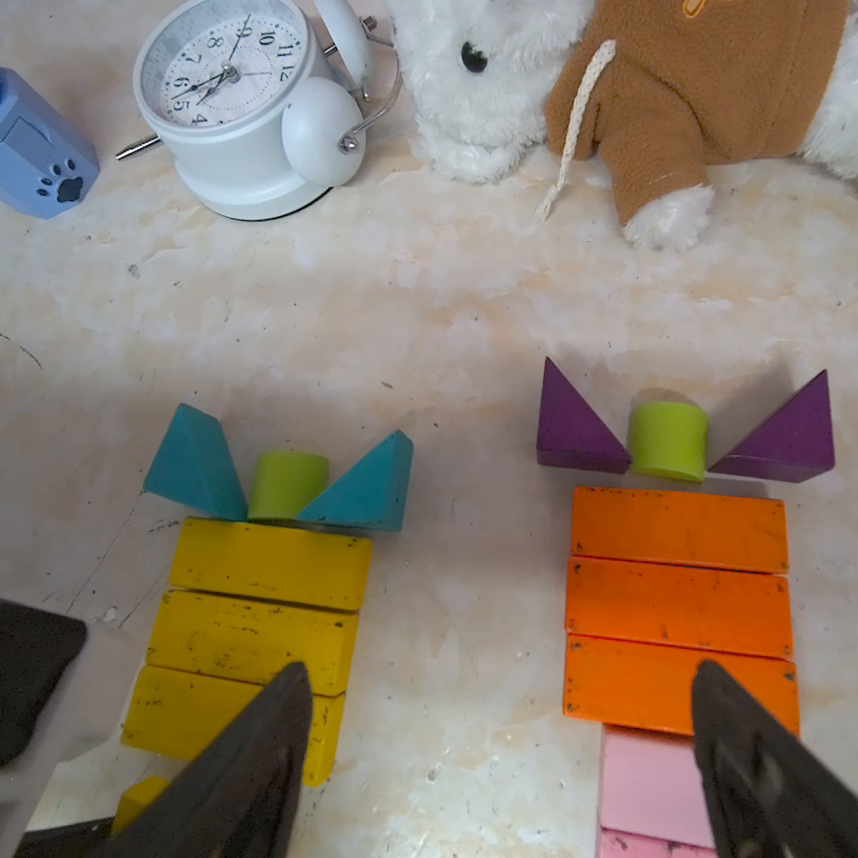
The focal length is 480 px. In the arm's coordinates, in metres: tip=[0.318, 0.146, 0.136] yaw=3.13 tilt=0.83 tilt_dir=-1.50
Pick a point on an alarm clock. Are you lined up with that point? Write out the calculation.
Alarm clock: at (244, 102)
Going straight down, the gripper lands at: (520, 655)
Error right in the picture ≈ -0.147 m
Error up in the picture ≈ 0.258 m
Picture right, in the arm's axes = (cos(yaw), sin(yaw)) = (cos(3.13), sin(3.13)) = (-1.000, 0.012)
Picture up, in the arm's axes = (-sin(yaw), cos(yaw)) = (-0.012, -1.000)
Move = error right × picture right + error up × picture up = -0.147 × (-1.000, 0.012) + 0.258 × (-0.012, -1.000) = (0.144, -0.260) m
Target = tip + move = (0.318, 0.146) + (0.144, -0.260) = (0.462, -0.114) m
Distance to move = √(0.144² + (-0.260)²) = 0.297 m
Lined up (within 0.02 m)? 0.297 ≥ 0.02, so no
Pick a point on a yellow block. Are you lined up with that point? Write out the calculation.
Yellow block: at (258, 561)
Going straight down, the gripper lands at: (520, 655)
Error right in the picture ≈ -0.120 m
Error up in the picture ≈ 0.036 m
Picture right, in the arm's axes = (cos(yaw), sin(yaw)) = (cos(3.13), sin(3.13)) = (-1.000, 0.012)
Picture up, in the arm's axes = (-sin(yaw), cos(yaw)) = (-0.012, -1.000)
Move = error right × picture right + error up × picture up = -0.120 × (-1.000, 0.012) + 0.036 × (-0.012, -1.000) = (0.120, -0.037) m
Target = tip + move = (0.318, 0.146) + (0.120, -0.037) = (0.438, 0.109) m
Distance to move = √(0.120² + (-0.037)²) = 0.126 m
Lined up (within 0.02 m)? 0.126 ≥ 0.02, so no
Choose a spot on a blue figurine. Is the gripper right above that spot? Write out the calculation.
Blue figurine: at (25, 159)
Going straight down, the gripper lands at: (520, 655)
Error right in the picture ≈ -0.287 m
Error up in the picture ≈ 0.245 m
Picture right, in the arm's axes = (cos(yaw), sin(yaw)) = (cos(3.13), sin(3.13)) = (-1.000, 0.012)
Picture up, in the arm's axes = (-sin(yaw), cos(yaw)) = (-0.012, -1.000)
Move = error right × picture right + error up × picture up = -0.287 × (-1.000, 0.012) + 0.245 × (-0.012, -1.000) = (0.284, -0.248) m
Target = tip + move = (0.318, 0.146) + (0.284, -0.248) = (0.602, -0.102) m
Distance to move = √(0.284² + (-0.248)²) = 0.377 m
Lined up (within 0.02 m)? 0.377 ≥ 0.02, so no
